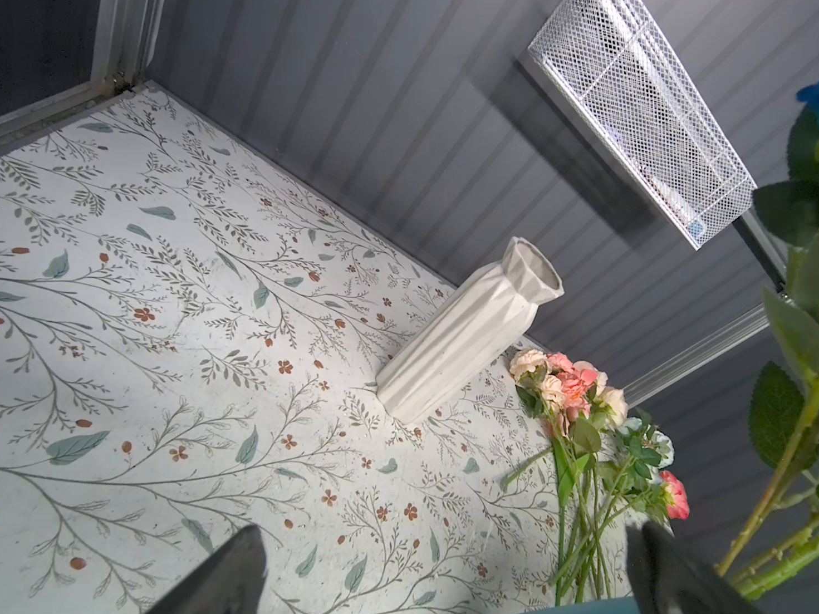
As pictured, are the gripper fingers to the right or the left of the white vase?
left
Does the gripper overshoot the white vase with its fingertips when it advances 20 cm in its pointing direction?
no
